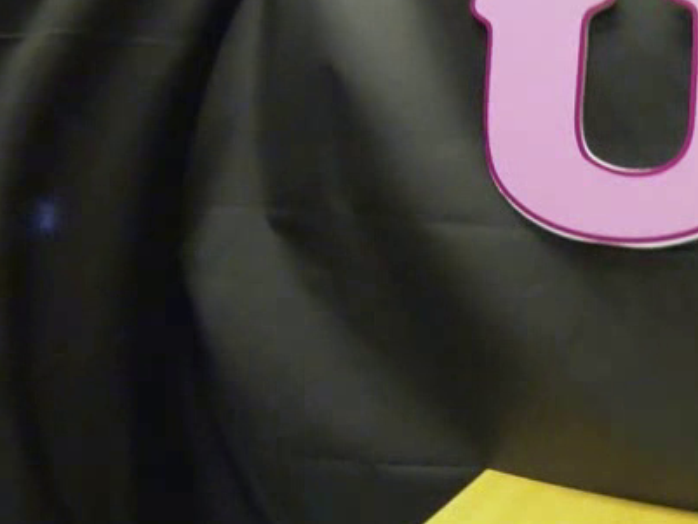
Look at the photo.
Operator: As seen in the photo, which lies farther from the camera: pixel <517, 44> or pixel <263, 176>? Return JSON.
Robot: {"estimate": "pixel <263, 176>"}
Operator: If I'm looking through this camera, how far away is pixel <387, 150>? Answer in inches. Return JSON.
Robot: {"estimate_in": 22.8}
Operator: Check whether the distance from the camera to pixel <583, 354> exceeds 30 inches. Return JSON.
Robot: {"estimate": false}
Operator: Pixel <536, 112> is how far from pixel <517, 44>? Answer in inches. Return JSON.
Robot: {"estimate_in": 3.1}
